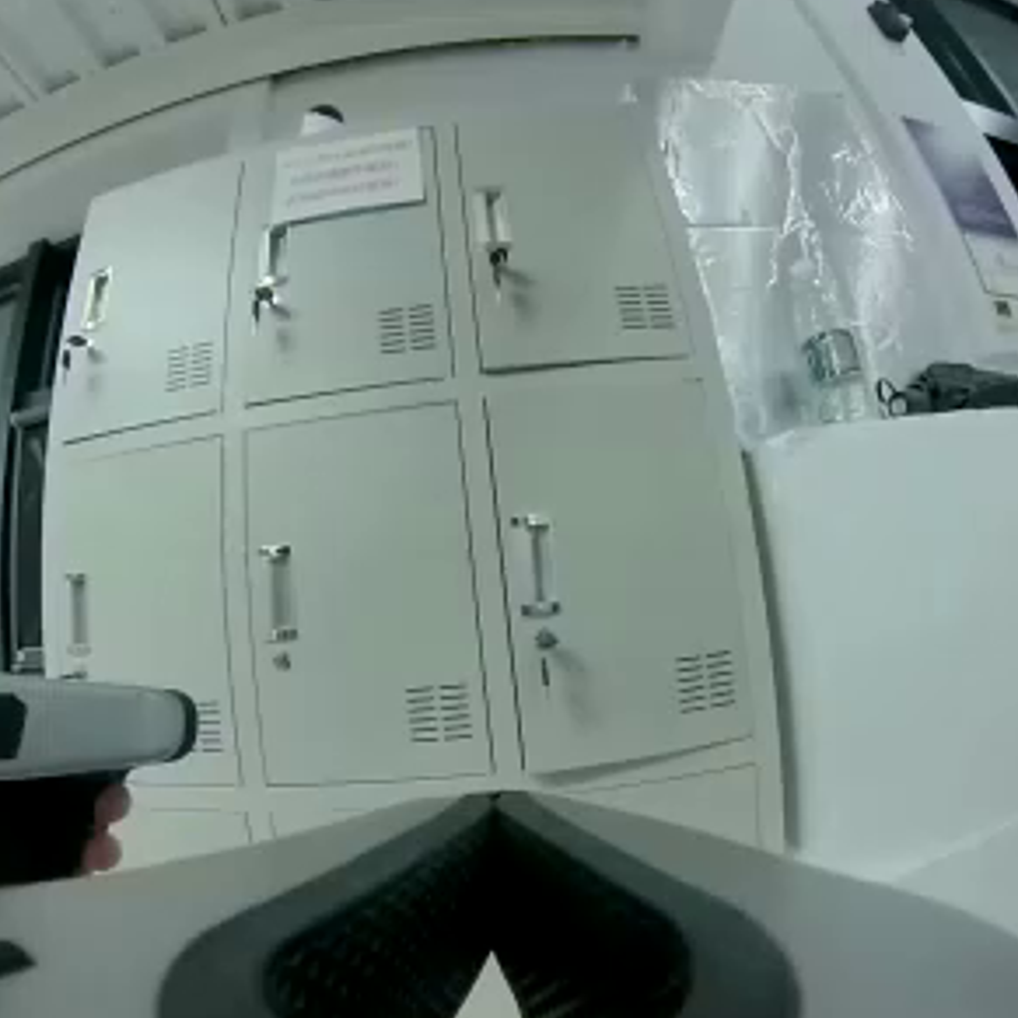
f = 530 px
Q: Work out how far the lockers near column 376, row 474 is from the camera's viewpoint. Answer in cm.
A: 58.1 cm
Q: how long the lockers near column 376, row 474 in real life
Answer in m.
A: 0.408 m
